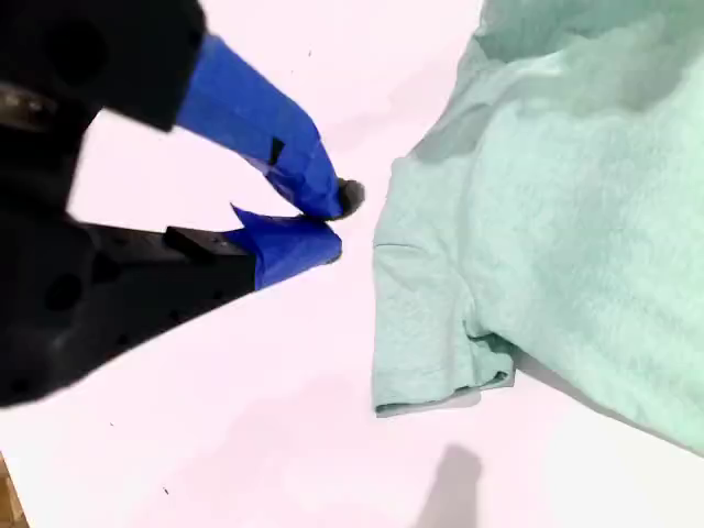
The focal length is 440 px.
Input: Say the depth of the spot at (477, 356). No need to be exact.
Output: Its depth is about 159mm.
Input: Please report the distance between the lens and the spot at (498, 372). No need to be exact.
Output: Close to 155mm.
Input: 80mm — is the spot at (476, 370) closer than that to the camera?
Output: no
